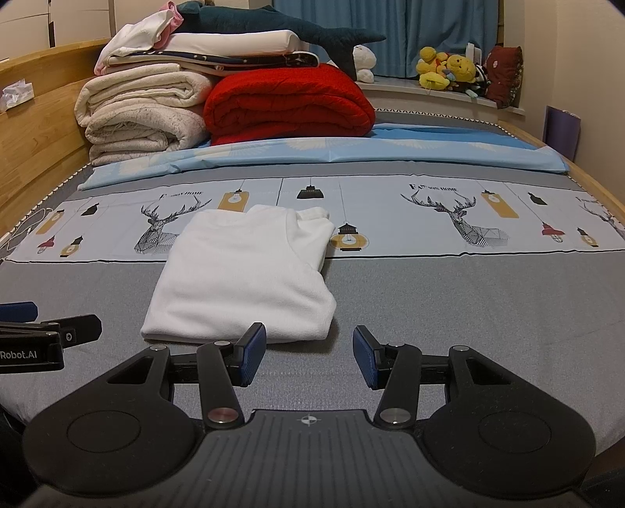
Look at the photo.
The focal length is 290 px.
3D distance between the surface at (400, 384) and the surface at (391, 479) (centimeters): 3.2
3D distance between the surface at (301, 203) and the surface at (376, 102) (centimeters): 103.5
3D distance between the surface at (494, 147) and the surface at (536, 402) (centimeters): 106.9
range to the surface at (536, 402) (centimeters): 4.9
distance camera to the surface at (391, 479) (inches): 1.5
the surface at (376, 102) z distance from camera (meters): 1.288
